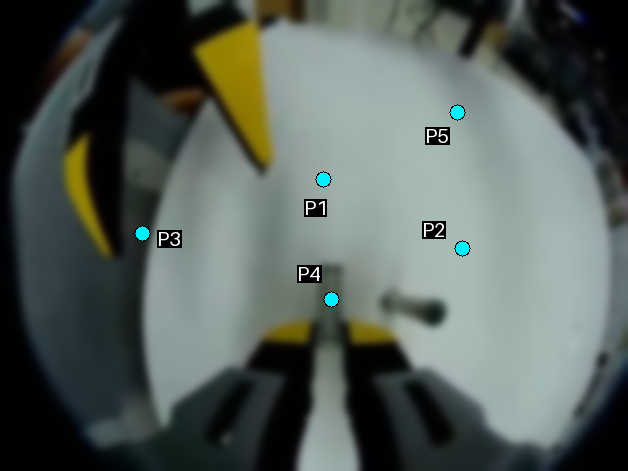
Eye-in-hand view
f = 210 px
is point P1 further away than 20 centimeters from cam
no
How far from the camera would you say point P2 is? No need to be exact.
13 centimeters
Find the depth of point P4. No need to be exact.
12 centimeters
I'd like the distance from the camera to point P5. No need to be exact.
17 centimeters
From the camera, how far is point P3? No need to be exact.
15 centimeters
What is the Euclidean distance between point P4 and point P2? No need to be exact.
10 centimeters
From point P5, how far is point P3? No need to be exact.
35 centimeters
